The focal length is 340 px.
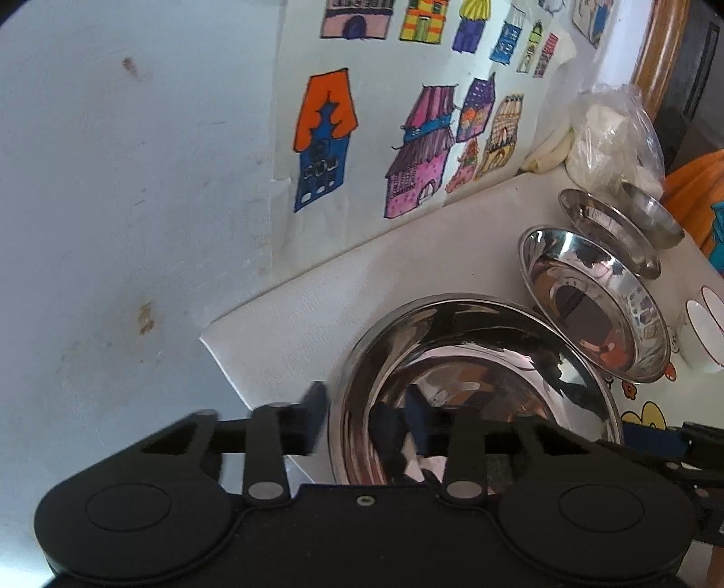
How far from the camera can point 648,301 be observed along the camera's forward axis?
0.753ft

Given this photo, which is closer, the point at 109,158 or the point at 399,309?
the point at 109,158

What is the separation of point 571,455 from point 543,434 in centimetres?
1.7

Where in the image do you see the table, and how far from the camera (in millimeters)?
(294, 326), 197 millimeters

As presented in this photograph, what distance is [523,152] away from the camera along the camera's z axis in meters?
0.37

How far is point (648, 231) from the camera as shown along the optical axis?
1.083 feet

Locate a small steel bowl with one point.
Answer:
(656, 213)

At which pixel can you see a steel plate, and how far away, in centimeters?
(611, 226), 35.4 centimeters

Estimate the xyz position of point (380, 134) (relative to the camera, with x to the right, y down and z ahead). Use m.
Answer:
(0.010, -0.111, 0.192)

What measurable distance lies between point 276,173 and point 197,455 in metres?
0.14

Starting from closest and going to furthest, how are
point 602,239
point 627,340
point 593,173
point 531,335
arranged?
1. point 531,335
2. point 627,340
3. point 602,239
4. point 593,173

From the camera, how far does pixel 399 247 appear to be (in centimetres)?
25.4

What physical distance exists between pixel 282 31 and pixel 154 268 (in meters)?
0.12

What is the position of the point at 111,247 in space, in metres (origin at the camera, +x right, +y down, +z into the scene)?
(-0.109, -0.028, 0.114)

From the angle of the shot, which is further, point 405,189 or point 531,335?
point 405,189

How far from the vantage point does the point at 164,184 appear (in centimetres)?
11.7

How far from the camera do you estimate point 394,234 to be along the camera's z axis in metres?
0.26

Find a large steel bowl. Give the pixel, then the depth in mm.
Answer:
[475,389], 185 mm

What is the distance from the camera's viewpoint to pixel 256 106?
4.86 inches

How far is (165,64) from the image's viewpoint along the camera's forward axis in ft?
0.27

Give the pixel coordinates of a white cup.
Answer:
(706, 326)

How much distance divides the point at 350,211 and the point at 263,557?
0.21 metres

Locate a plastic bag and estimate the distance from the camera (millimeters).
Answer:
[611,140], 348 millimeters
